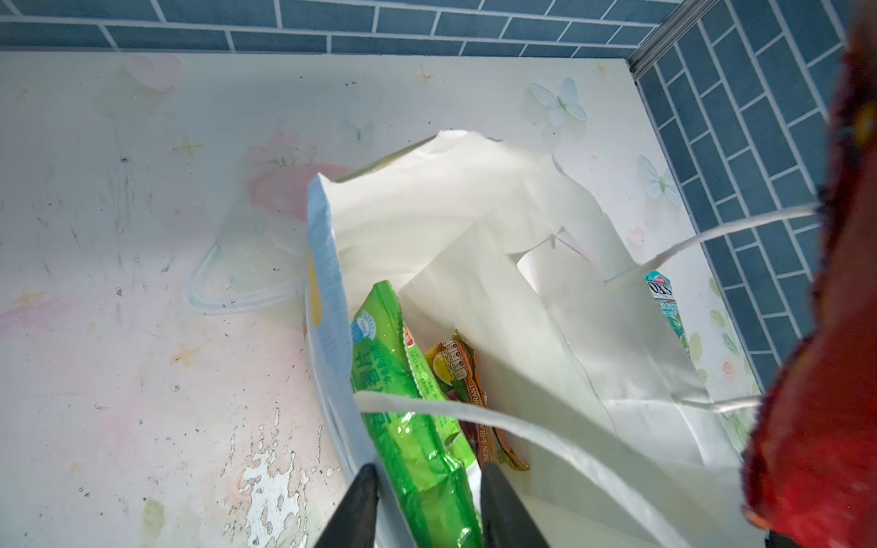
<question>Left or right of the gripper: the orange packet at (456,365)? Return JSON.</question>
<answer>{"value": "right"}</answer>
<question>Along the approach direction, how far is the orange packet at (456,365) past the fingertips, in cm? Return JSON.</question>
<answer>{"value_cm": 19.3}</answer>
